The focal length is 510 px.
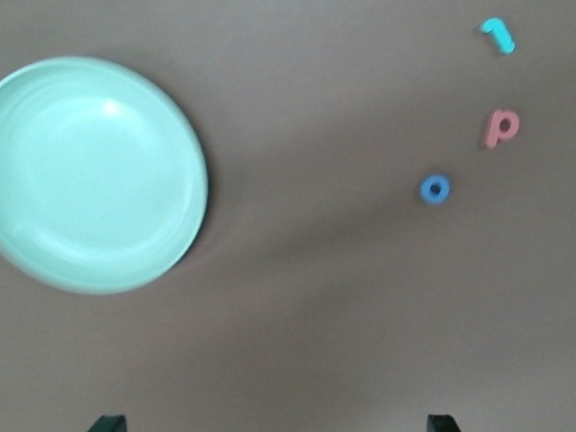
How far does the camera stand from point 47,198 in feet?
1.490

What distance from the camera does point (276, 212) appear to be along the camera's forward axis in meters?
0.463

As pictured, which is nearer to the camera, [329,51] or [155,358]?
[329,51]

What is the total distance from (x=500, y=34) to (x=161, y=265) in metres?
0.348

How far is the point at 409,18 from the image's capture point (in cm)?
41.6

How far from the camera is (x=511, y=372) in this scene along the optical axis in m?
0.509

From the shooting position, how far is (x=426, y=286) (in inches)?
18.98

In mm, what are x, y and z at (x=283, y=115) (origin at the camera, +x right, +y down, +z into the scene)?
(-3, -85, 438)

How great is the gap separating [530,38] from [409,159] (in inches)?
5.51

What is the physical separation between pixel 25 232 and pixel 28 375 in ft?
0.524

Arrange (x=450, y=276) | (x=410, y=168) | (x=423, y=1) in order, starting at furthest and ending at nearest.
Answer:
(x=450, y=276)
(x=410, y=168)
(x=423, y=1)

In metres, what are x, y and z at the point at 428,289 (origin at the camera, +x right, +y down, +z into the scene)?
(0.136, 0.072, 0.483)

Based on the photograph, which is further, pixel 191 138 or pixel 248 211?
pixel 248 211

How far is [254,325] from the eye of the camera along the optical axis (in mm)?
495

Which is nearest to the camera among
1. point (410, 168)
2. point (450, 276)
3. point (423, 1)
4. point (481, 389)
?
point (423, 1)

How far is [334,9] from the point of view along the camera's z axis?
41.4cm

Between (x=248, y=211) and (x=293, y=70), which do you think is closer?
(x=293, y=70)

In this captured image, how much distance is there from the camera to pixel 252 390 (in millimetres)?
516

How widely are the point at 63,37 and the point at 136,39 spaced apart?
0.194 ft

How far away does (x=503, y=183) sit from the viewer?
0.454 meters

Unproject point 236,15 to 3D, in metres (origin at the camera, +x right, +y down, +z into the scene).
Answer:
(-0.041, -0.162, 0.416)

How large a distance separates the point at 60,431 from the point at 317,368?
27.9cm

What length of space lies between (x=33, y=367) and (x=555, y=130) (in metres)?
0.546
